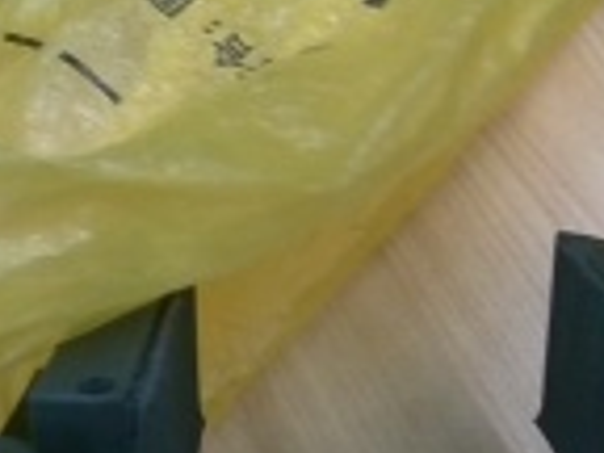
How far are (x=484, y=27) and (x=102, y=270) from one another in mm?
61

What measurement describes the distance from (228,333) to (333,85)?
0.03 m

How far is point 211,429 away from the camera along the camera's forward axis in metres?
0.12

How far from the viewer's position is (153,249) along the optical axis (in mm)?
86

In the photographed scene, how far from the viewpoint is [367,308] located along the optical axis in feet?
0.42

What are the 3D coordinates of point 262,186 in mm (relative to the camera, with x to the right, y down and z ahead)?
(-4, -4, 92)

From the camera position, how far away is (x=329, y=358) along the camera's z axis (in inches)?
4.90

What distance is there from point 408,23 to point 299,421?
53mm

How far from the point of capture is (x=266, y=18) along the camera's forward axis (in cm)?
12.7

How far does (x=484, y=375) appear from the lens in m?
0.12

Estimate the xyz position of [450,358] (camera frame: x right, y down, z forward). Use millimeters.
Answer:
(20, 18, 124)

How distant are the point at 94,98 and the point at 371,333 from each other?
0.05 meters

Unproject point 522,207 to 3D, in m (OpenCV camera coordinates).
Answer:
(0.033, -0.003, 0.137)

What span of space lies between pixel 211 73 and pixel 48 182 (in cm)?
4.0

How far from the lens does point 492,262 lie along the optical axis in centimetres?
13.2

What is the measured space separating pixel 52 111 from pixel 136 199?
2.6 cm

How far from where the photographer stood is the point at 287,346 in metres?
0.13

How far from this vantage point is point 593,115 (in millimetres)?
147
